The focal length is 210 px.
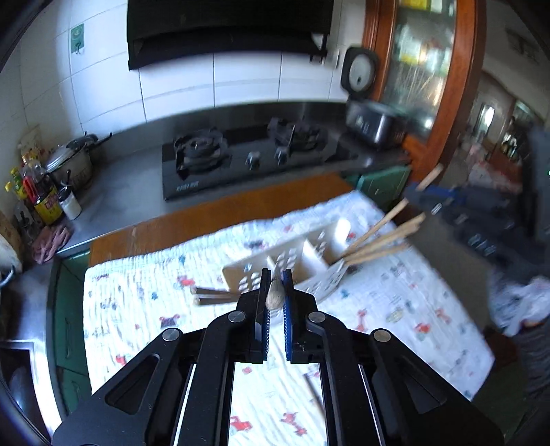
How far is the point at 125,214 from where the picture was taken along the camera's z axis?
0.507 meters

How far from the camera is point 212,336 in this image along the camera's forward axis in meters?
0.067

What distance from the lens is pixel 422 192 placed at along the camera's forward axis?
0.526 feet

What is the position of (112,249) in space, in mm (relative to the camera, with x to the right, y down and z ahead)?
(-411, 70, 408)

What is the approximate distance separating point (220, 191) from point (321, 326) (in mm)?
576

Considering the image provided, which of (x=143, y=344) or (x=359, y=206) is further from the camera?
(x=359, y=206)

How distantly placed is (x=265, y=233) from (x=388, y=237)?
0.288m

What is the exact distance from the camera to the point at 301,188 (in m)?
0.608

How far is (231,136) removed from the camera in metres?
0.875

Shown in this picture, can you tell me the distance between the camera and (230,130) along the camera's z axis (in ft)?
3.009

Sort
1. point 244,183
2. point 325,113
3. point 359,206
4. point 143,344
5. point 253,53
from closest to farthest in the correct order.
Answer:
1. point 143,344
2. point 359,206
3. point 244,183
4. point 253,53
5. point 325,113

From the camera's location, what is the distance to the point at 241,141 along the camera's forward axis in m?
0.833

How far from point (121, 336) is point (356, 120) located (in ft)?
3.775

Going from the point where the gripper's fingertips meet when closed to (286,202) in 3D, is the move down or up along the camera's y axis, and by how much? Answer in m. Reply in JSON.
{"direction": "up", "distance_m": 0.085}

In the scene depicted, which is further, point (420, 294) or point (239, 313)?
point (420, 294)

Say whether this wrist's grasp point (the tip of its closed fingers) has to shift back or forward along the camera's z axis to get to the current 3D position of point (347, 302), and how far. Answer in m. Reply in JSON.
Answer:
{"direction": "forward", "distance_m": 0.234}

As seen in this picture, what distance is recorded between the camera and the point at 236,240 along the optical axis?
0.454 m

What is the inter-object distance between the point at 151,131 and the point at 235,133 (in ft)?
1.297

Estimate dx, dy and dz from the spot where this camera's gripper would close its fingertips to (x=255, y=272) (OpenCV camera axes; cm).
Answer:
(-3.1, 3.8, 16.2)

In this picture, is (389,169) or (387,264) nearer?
(387,264)

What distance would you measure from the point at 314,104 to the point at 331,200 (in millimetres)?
763

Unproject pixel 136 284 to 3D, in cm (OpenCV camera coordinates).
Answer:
(-29.1, 13.1, 35.5)

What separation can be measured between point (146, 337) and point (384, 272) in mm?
497

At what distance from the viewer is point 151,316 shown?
0.316m

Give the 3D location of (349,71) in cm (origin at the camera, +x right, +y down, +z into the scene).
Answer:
(35.0, -73.6, 80.3)

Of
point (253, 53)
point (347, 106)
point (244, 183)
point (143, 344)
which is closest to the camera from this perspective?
point (143, 344)

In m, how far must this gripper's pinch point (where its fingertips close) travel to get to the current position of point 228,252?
0.320
